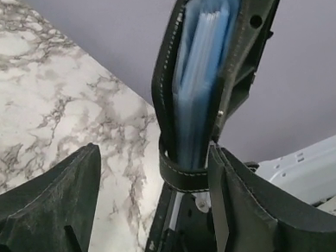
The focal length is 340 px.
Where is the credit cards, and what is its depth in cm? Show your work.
Pixel: (202, 65)
Opposite edges: (174, 71), (219, 81)
Size in the image = sqrt((219 - 174)^2 + (81 - 71)^2) = 46 px
Real size ≈ 1.9 cm
Depth = focal length * real size / size in the image = 340 * 1.9 / 46 = 14.0 cm
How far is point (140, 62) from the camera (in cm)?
69.6
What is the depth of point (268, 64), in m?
0.65
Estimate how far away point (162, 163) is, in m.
0.16
